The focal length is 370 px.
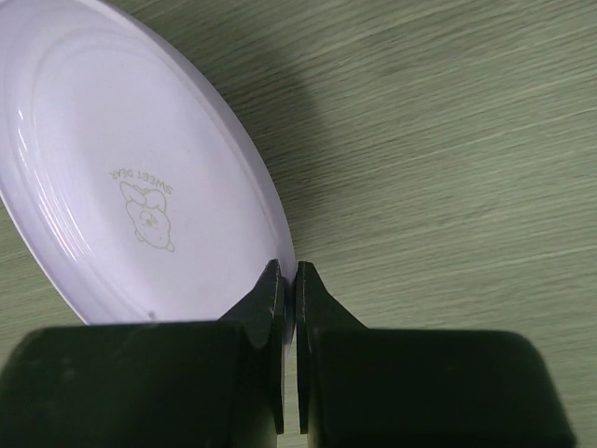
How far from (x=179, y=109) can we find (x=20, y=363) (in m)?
0.17

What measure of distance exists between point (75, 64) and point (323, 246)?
165 millimetres

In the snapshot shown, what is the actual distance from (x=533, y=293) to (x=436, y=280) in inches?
1.99

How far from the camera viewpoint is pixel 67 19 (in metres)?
0.17

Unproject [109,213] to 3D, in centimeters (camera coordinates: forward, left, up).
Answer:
(23.6, 12.4, 0.7)

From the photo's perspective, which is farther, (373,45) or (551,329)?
(551,329)

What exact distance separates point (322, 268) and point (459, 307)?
0.263 feet

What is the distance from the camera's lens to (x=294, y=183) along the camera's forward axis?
202mm

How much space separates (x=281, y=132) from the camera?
195mm

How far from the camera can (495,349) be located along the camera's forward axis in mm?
33

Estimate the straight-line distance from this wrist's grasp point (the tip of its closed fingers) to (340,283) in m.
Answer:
0.07

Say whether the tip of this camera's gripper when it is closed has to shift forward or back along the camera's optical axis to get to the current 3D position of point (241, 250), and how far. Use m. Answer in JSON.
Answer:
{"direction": "forward", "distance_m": 0.053}

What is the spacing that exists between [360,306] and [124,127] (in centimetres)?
17.0

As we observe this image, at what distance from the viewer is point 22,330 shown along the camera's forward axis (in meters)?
0.28

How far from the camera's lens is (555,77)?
16.4 cm

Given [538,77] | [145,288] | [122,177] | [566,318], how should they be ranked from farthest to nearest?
[145,288]
[122,177]
[566,318]
[538,77]

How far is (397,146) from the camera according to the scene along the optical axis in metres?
0.18

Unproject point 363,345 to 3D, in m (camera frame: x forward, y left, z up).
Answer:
(0.034, -0.006, -0.011)

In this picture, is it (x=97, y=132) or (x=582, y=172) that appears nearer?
(x=582, y=172)

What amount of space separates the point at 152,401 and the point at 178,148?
7.16 inches

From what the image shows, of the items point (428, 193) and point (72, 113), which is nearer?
point (428, 193)

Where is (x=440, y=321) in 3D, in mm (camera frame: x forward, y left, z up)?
(209, -81, -56)

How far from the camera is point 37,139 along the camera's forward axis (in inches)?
8.79

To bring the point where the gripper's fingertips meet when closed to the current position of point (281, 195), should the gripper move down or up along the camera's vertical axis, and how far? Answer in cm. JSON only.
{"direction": "up", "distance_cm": 3.4}

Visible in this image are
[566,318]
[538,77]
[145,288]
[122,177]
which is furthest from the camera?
[145,288]

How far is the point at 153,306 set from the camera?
9.63 inches

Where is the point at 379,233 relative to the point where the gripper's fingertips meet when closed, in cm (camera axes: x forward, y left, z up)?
(5.1, -4.6, 1.2)
